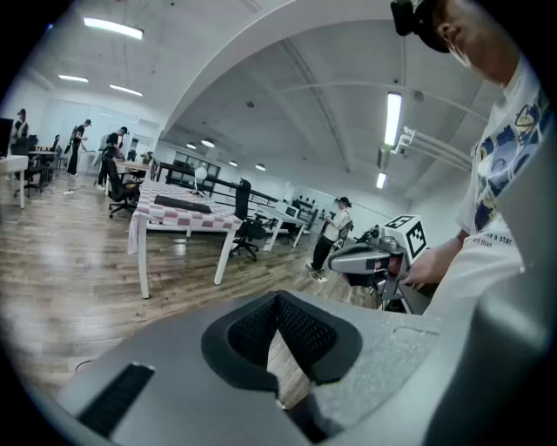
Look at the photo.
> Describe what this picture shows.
A fisheye view past a gray gripper with black fingers shows a bright open room with a wood-look floor, tables, office chairs and several people, one close by on the right holding a device with a black-and-white marker on it.
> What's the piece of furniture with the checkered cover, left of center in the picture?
a table with white legs
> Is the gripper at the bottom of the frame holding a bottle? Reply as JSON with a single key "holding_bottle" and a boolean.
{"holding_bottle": false}
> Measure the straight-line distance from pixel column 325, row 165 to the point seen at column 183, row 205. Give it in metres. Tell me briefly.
Just about 5.77 metres.
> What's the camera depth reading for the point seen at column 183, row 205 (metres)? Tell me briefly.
0.88 metres.
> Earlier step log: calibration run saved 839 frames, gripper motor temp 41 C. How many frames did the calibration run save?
The calibration run saved 839 frames.
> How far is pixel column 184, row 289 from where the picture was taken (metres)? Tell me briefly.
Around 1.05 metres.
